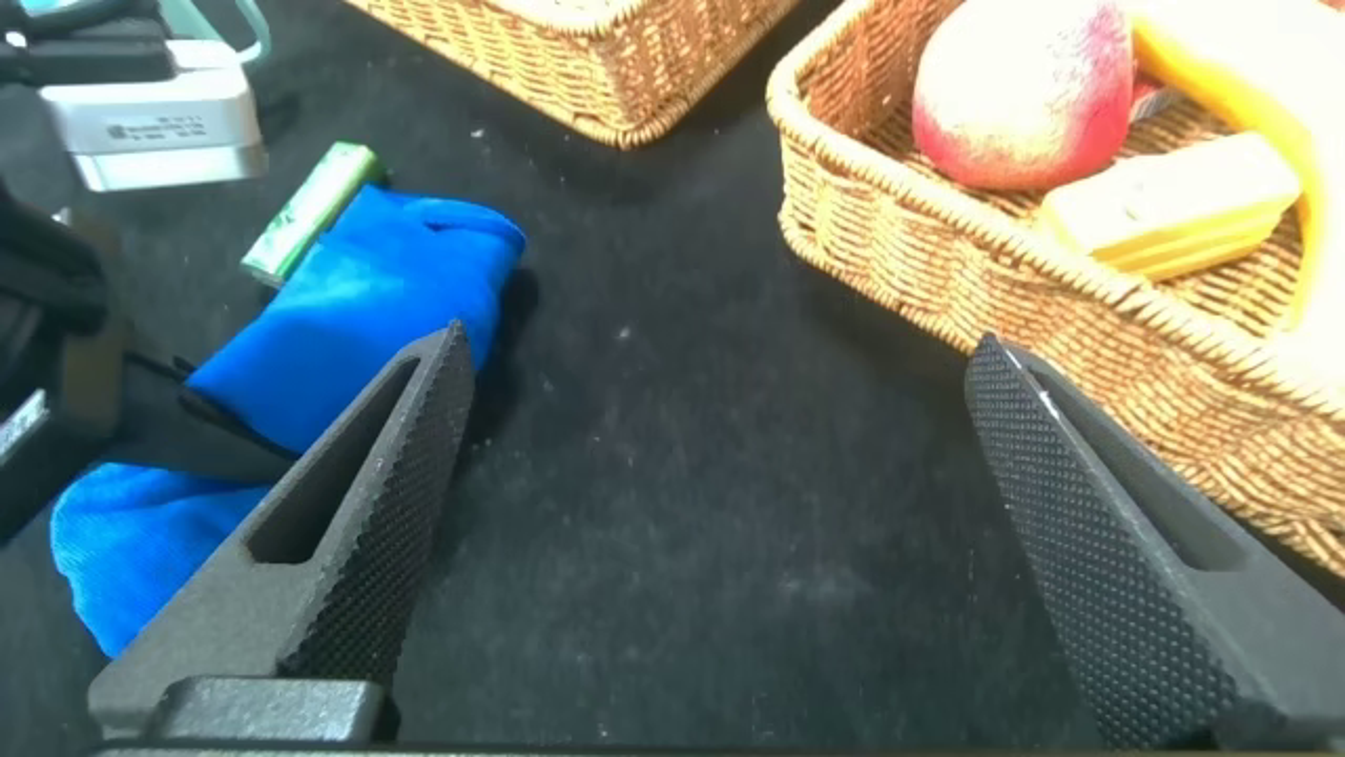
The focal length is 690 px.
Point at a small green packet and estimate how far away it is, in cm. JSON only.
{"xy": [312, 207], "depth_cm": 33.3}
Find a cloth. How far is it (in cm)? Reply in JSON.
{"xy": [316, 316], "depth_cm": 24.7}
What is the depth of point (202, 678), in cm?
6.7
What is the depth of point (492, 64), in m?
0.36
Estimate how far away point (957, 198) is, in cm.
19.5
